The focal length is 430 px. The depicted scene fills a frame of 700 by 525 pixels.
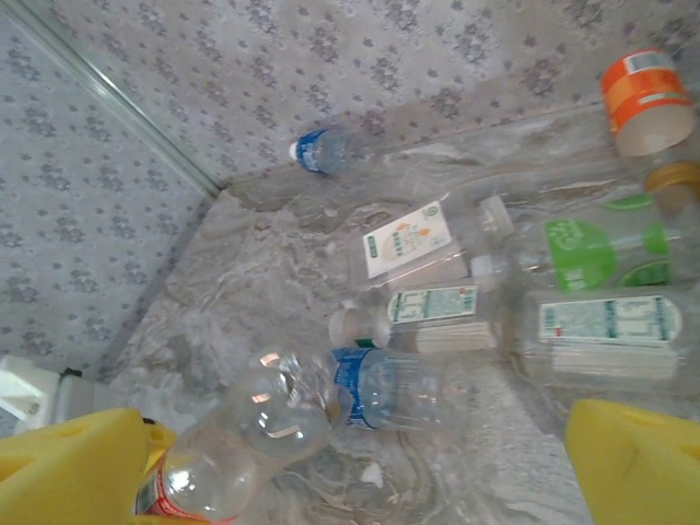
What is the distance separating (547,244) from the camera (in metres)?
0.325

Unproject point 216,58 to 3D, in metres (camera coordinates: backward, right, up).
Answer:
(-0.621, -0.198, 0.300)

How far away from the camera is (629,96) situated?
0.364 m

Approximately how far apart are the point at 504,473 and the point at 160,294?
24.87 inches

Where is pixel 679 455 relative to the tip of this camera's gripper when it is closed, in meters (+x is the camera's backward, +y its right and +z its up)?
(0.028, 0.050, 0.006)

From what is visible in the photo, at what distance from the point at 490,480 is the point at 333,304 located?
9.94 inches

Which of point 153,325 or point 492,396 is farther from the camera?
point 153,325

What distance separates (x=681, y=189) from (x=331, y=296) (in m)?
0.343

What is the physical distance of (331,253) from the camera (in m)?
0.553

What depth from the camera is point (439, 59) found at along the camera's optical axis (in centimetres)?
50.5

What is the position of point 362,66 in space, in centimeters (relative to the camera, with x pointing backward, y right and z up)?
(-54.8, 1.4, 25.4)

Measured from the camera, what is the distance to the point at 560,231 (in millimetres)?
324

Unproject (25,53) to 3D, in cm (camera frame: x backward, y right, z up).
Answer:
(-66.0, -50.7, 32.7)

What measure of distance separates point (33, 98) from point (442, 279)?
0.704 m

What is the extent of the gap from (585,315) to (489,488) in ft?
0.459

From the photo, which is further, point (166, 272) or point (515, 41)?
point (166, 272)

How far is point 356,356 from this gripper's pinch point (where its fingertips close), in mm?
266

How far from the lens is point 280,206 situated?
69.5 centimetres

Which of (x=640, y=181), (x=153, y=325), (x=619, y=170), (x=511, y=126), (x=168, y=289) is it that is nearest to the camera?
(x=640, y=181)

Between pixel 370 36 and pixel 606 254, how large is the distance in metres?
0.375

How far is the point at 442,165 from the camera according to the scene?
0.537m

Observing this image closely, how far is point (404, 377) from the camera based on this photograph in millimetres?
368

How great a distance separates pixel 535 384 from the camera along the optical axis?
32.7 cm

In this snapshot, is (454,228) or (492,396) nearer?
(492,396)

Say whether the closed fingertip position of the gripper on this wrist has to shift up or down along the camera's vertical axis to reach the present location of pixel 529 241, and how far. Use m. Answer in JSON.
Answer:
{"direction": "up", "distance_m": 0.053}

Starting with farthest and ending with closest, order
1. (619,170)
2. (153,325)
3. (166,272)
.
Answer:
(166,272) > (153,325) > (619,170)

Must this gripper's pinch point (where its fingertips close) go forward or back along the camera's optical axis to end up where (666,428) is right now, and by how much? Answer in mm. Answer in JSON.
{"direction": "back", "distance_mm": 19}
